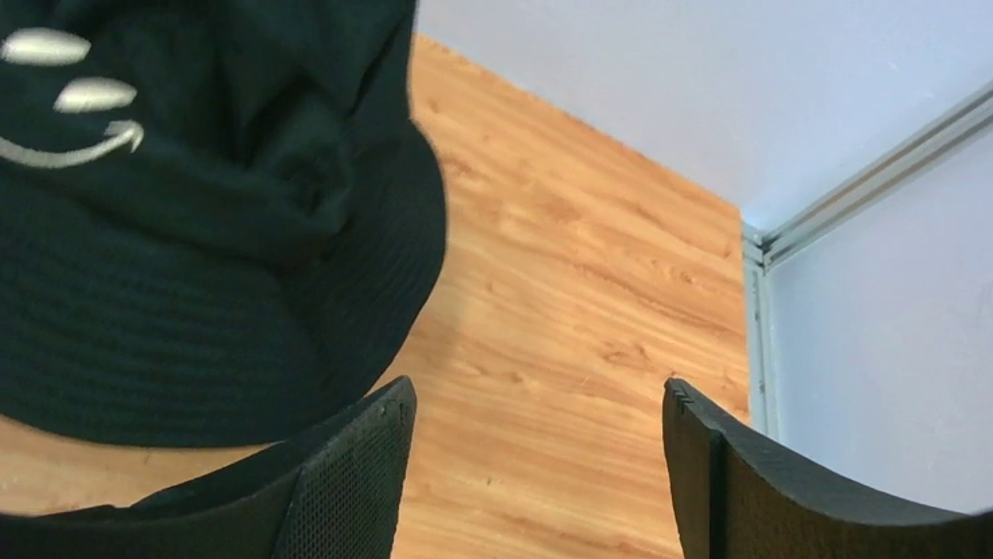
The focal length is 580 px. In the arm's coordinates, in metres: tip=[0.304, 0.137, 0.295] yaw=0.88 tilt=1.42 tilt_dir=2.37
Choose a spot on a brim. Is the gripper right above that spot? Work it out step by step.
Brim: pixel (175, 348)
Going straight down, the gripper lands at: (346, 549)
Error right in the image: about -0.095 m
Error up in the image: about 0.028 m
Image right, in the arm's axes = (cos(yaw), sin(yaw)) = (cos(0.88), sin(0.88)) = (0.637, 0.771)
Image up, in the arm's axes = (-sin(yaw), cos(yaw)) = (-0.771, 0.637)
Move = error right * image right + error up * image up = -0.095 * (0.637, 0.771) + 0.028 * (-0.771, 0.637) = (-0.082, -0.055) m
Goal = tip + move = (0.304, 0.137) + (-0.082, -0.055) = (0.222, 0.082) m
Distance to move = sqrt((-0.082)^2 + (-0.055)^2) = 0.099 m
Lined up (within 0.02 m)? 0.099 >= 0.02, so no
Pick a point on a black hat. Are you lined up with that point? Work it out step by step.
Black hat: pixel (222, 207)
Going straight down, the gripper lands at: (346, 549)
Error right in the image: about -0.090 m
Error up in the image: about 0.060 m
Image right, in the arm's axes = (cos(yaw), sin(yaw)) = (cos(0.88), sin(0.88)) = (0.637, 0.771)
Image up, in the arm's axes = (-sin(yaw), cos(yaw)) = (-0.771, 0.637)
Move = error right * image right + error up * image up = -0.090 * (0.637, 0.771) + 0.060 * (-0.771, 0.637) = (-0.104, -0.031) m
Goal = tip + move = (0.304, 0.137) + (-0.104, -0.031) = (0.200, 0.106) m
Distance to move = sqrt((-0.104)^2 + (-0.031)^2) = 0.109 m
Lined up (within 0.02 m)? 0.109 >= 0.02, so no
